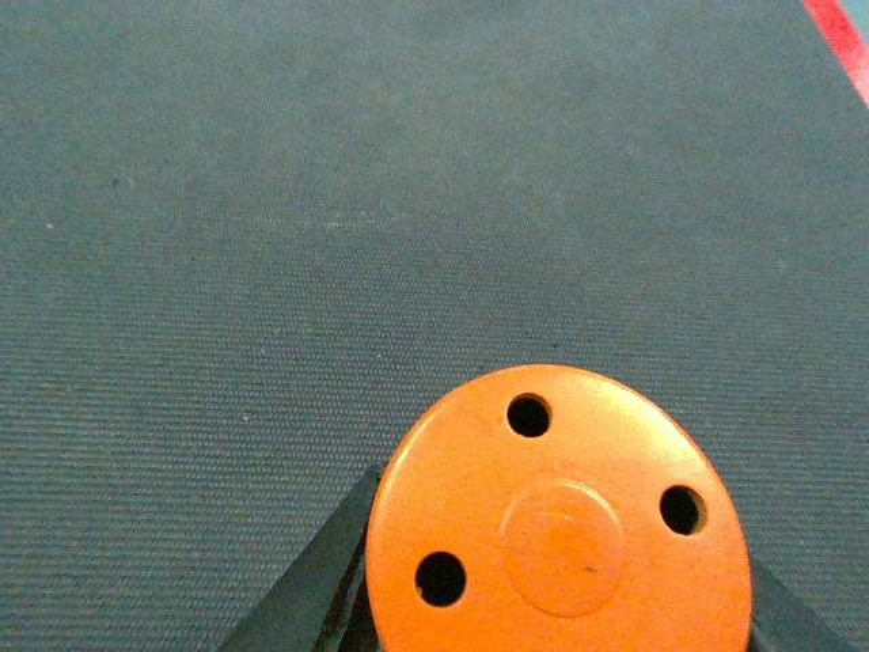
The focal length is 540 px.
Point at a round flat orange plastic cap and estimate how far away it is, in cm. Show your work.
Position in the image: (560, 522)
Opposite edges: (374, 508), (733, 508)
Size in the image = 733 − 374 = 359 px
True size ≈ 4.5 cm
Distance = focal length × true size ÷ size in the image = 540 × 4.5 ÷ 359 = 6.8 cm
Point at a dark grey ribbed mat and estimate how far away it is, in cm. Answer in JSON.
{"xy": [338, 203], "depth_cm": 22.2}
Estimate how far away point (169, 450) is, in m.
0.162
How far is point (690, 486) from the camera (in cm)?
6.9
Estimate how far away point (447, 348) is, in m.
0.191
